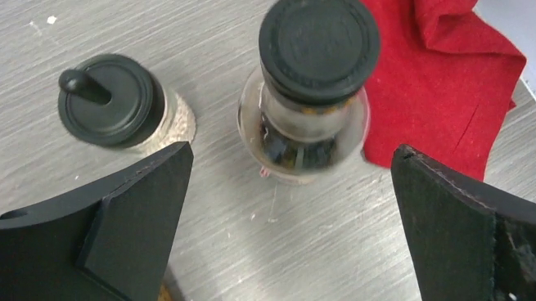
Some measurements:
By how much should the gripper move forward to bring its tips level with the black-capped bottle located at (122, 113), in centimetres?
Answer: Something like 6.0 cm.
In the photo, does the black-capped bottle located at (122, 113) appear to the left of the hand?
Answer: Yep.
